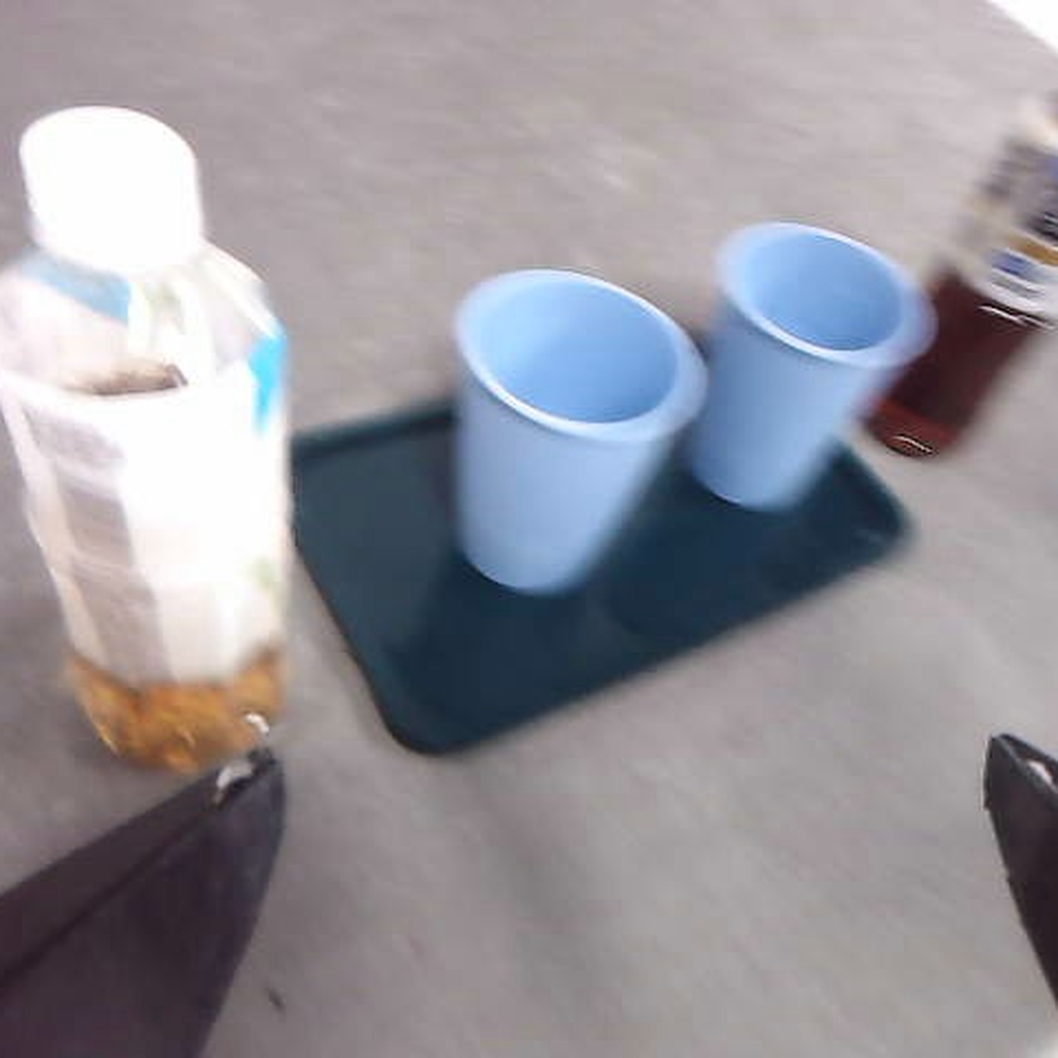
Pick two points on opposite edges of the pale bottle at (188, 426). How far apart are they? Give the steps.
True size ~ 6.4 cm
Endpoints: (20, 472), (288, 399)
Apparent size = sqrt((288 - 20)**2 + (472 - 399)**2) = 278 px
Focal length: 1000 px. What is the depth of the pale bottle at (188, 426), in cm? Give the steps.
Depth = focal length * true size / apparent size = 1000 * 6.4 / 278 = 23.0 cm
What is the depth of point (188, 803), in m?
0.105
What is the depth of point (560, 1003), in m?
0.325
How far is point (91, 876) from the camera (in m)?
0.090
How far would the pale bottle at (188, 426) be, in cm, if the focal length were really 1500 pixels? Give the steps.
Depth = focal length * true size / apparent size = 1500 * 6.4 / 278 = 34.5 cm
